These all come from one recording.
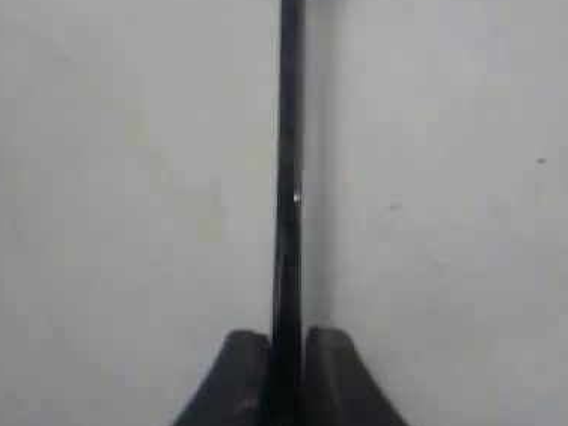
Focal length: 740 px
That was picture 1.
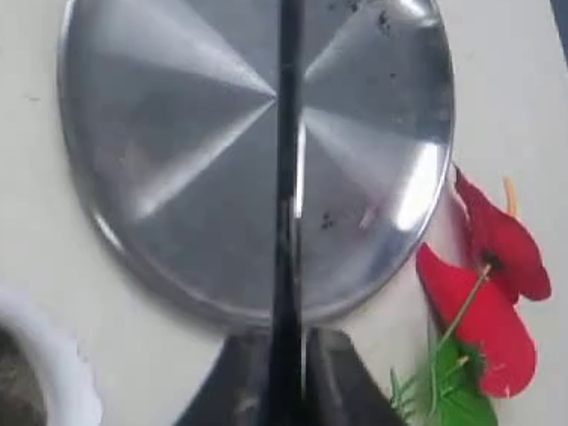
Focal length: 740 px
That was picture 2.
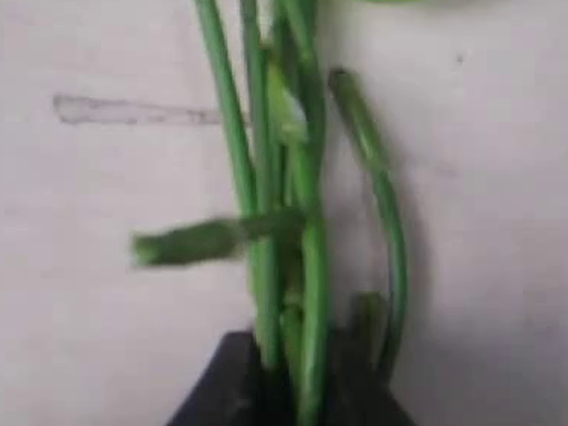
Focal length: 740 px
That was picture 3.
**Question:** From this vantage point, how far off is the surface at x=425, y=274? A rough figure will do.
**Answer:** 12 cm

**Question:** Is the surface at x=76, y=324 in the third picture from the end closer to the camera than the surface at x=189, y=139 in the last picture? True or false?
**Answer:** False

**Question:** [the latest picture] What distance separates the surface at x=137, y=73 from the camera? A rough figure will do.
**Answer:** 11 cm

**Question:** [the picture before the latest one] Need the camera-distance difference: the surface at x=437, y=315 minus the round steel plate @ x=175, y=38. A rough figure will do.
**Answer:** 11 cm

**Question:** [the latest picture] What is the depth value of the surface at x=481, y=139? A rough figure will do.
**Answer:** 11 cm

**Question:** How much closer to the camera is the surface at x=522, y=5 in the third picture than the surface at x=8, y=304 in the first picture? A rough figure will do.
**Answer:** 2 cm

